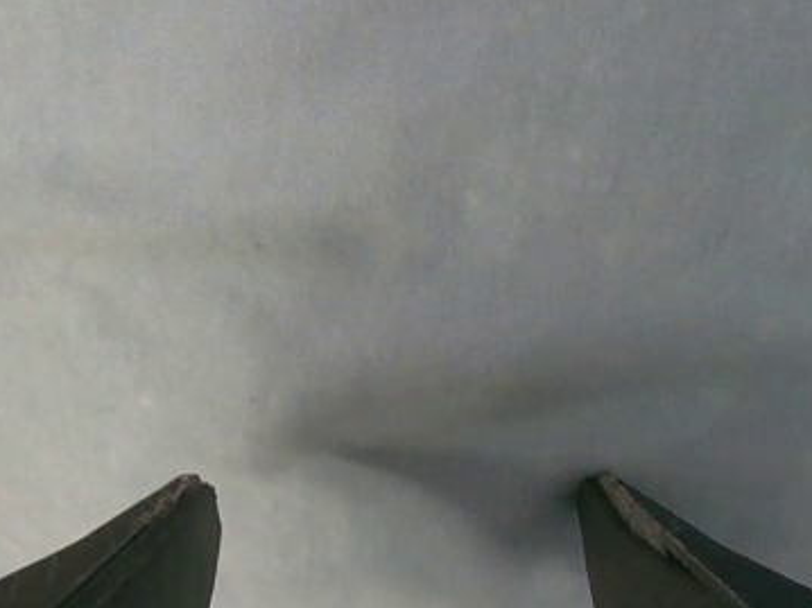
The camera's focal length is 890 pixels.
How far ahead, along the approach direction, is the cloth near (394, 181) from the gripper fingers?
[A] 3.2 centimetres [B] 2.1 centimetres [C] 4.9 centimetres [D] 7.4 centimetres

A

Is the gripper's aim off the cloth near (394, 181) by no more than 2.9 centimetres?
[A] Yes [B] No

B

